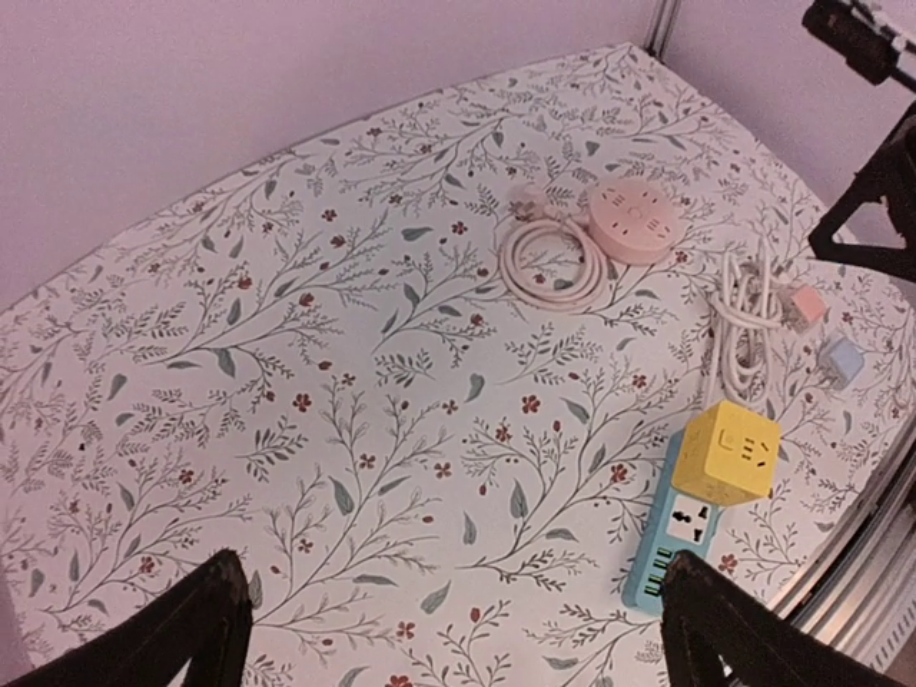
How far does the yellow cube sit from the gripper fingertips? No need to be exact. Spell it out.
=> twenty-eight centimetres
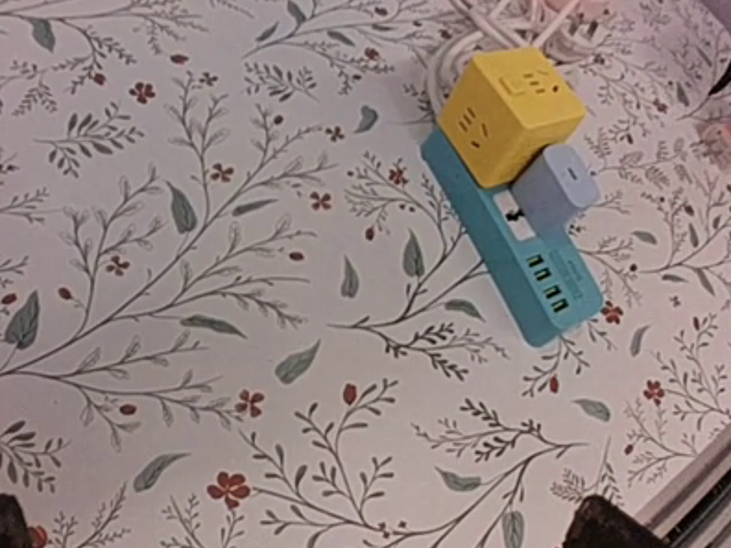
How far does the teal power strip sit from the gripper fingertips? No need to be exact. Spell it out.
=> thirty centimetres
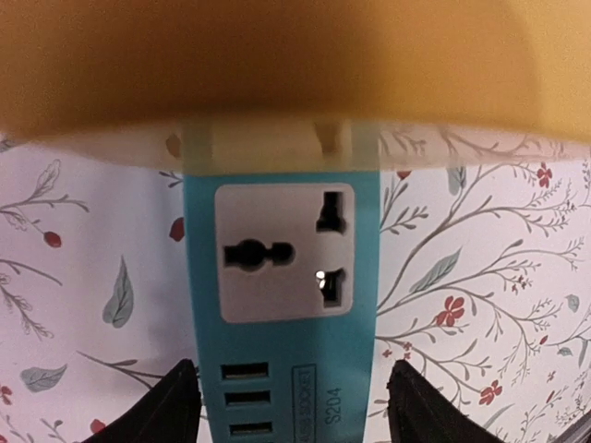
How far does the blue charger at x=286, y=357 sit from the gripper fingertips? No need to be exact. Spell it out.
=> two centimetres
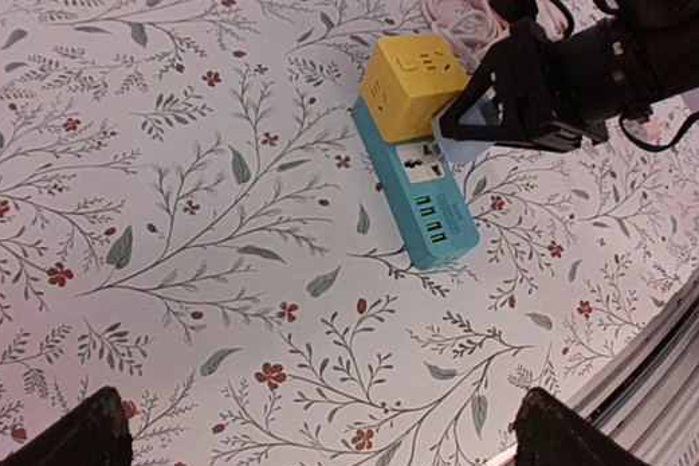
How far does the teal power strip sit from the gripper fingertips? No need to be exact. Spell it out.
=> twenty-six centimetres
